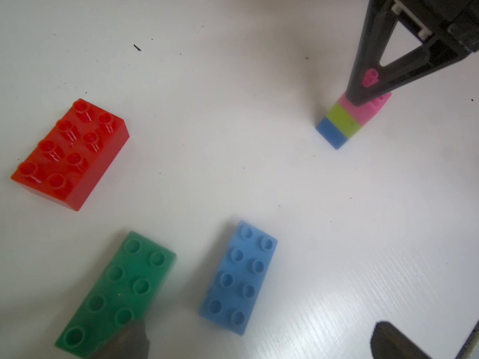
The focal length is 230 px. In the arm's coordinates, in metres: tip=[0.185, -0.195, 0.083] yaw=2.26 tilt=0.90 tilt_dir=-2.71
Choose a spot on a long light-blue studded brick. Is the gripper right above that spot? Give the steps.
Long light-blue studded brick: at (240, 278)
Where the gripper would land: (233, 324)
Gap right in the image ≈ 0.003 m
Gap up in the image ≈ 0.026 m
Image right, in the arm's axes = (cos(yaw), sin(yaw)) = (cos(2.26), sin(2.26)) = (-0.636, 0.772)
Image up, in the arm's axes = (-sin(yaw), cos(yaw)) = (-0.772, -0.636)
Move = gap right · image right + gap up · image up = 0.003 · (-0.636, 0.772) + 0.026 · (-0.772, -0.636) = (-0.022, -0.014) m
Target = tip + move = (0.185, -0.195) + (-0.022, -0.014) = (0.163, -0.209) m
Length of the move = √((-0.022)² + (-0.014)²) = 0.026 m
Lined up (within 0.02 m)? 0.026 ≥ 0.02, so no
